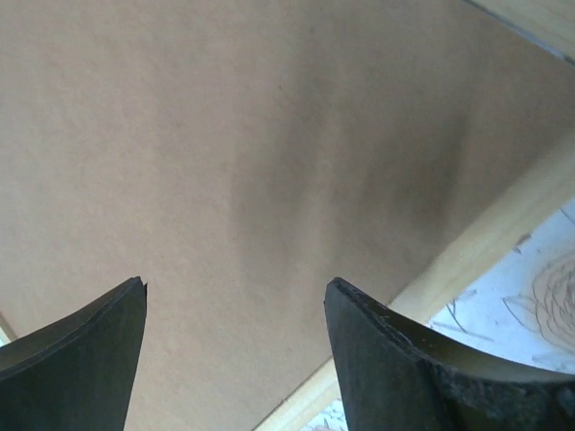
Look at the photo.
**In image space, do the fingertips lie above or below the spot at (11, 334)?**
above

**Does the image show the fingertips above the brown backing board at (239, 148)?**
no

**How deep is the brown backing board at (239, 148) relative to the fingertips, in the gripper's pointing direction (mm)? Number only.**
73

